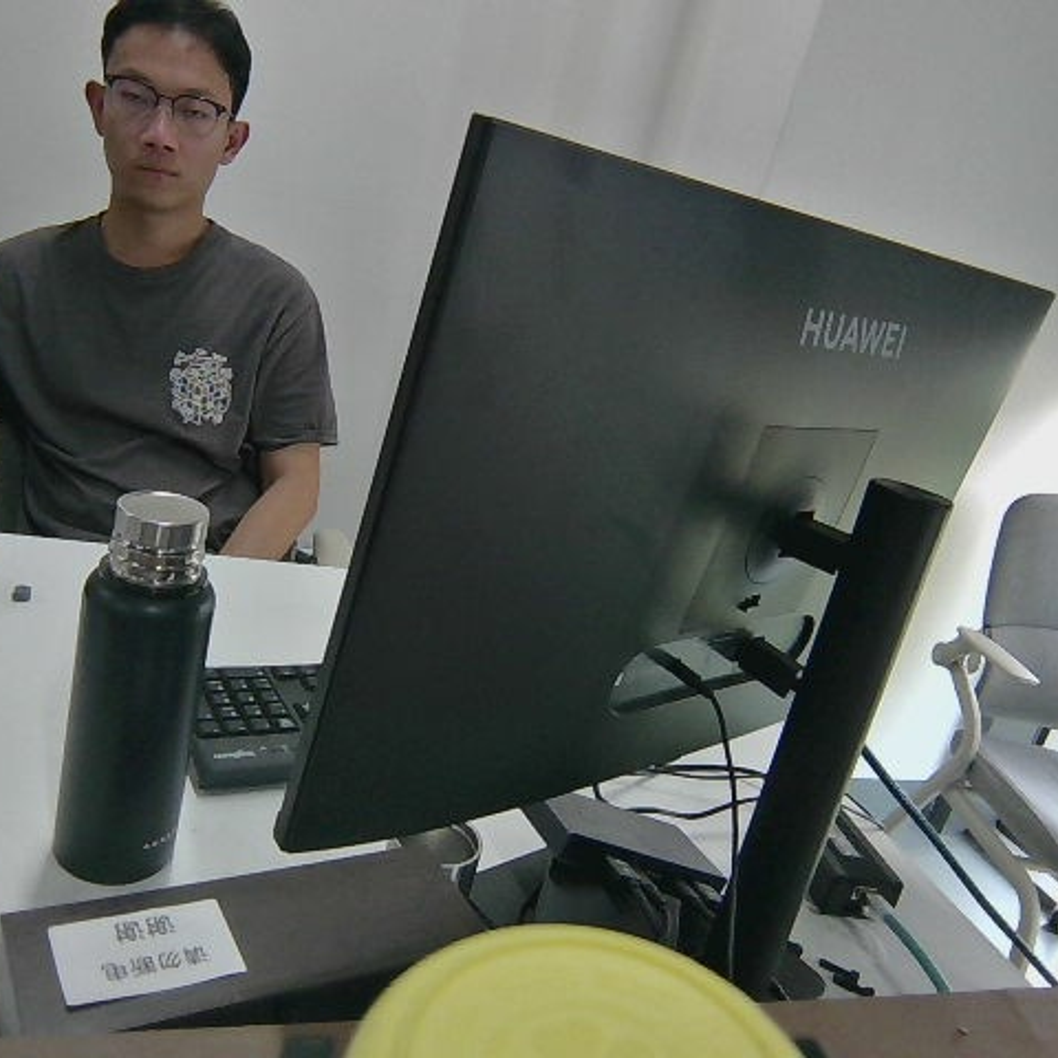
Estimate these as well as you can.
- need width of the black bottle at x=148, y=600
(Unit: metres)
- About 0.07 metres, judging by the image.
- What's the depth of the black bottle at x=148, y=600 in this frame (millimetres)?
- Roughly 539 millimetres from the viewpoint.
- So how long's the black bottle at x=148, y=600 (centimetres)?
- Approximately 23 centimetres.
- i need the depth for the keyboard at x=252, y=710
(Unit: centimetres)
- 76 centimetres.
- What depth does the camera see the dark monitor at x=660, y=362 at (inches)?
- I'd estimate 17 inches.
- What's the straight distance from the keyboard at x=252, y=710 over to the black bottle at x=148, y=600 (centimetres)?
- 24 centimetres or so.
